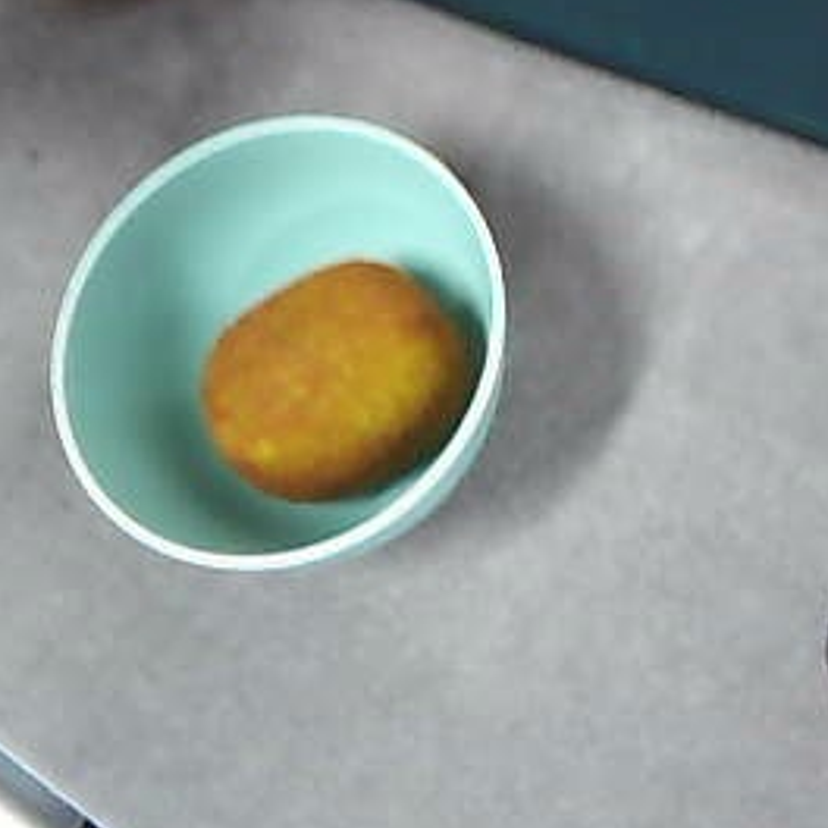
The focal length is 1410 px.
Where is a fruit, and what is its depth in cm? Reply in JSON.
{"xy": [340, 381], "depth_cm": 35.1}
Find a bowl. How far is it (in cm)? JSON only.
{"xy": [283, 196], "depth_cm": 39.3}
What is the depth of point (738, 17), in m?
0.40
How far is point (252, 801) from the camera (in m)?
0.36
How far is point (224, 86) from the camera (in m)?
0.45
